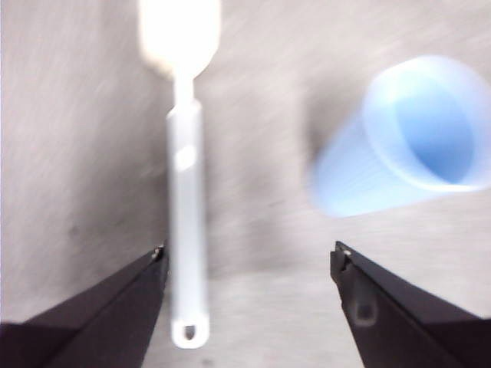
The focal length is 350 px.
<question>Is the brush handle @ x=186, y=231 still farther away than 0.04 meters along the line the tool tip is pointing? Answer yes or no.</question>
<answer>Yes</answer>
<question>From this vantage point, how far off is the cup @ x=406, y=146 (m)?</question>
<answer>0.265 meters</answer>
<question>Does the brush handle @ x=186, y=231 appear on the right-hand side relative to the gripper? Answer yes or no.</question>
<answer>No</answer>
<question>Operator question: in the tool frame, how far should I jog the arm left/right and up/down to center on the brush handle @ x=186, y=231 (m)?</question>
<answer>Left by 0.044 meters, down by 0.040 meters</answer>
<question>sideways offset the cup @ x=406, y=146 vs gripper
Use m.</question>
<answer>Right by 0.118 meters</answer>
